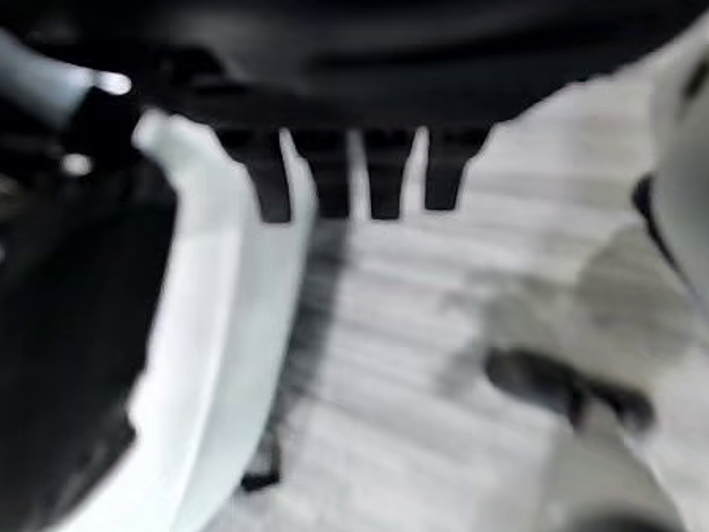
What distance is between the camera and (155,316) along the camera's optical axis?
0.109m

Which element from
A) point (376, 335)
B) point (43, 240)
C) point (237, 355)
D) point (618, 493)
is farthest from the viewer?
point (376, 335)

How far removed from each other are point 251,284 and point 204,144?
15.4 centimetres

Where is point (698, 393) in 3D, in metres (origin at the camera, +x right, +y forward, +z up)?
(0.395, 0.544, -0.147)

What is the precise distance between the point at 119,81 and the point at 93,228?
0.022 meters

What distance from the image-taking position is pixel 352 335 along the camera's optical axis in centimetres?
76.7

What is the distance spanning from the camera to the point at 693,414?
0.547m

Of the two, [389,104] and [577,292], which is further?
[577,292]

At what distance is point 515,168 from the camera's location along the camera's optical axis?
0.621m

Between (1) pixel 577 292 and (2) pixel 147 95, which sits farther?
(1) pixel 577 292

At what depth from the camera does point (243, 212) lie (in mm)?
446

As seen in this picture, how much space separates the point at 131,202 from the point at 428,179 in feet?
0.260

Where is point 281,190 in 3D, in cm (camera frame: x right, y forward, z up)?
(-1.9, 12.1, 2.0)

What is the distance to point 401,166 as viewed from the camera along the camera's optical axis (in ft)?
0.447

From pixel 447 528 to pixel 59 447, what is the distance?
723 millimetres

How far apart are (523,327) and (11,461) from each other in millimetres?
617

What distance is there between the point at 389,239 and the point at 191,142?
1.277 feet

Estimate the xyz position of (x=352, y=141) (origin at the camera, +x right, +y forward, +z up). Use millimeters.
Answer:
(-1, 116, 31)

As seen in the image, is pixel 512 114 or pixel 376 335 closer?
pixel 512 114

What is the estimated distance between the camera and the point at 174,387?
0.440 meters

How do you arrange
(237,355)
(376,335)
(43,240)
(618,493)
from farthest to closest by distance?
1. (376,335)
2. (237,355)
3. (618,493)
4. (43,240)

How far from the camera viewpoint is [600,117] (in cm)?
56.5

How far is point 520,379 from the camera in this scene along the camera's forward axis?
0.615 meters
